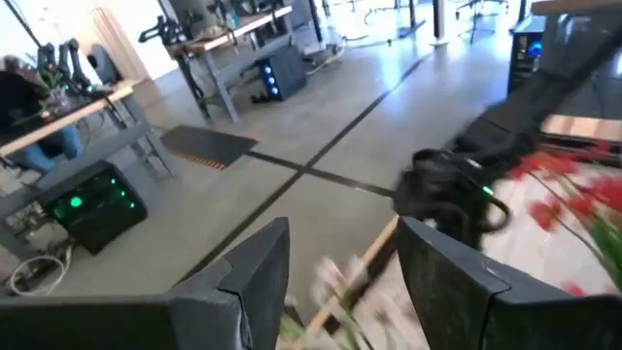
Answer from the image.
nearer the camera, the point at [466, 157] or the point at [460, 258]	point at [460, 258]
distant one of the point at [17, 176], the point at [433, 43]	point at [433, 43]
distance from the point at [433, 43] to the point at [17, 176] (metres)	4.31
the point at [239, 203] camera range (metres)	2.32
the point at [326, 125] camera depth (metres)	2.96
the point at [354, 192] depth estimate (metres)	2.09
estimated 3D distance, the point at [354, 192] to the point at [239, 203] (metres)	0.85
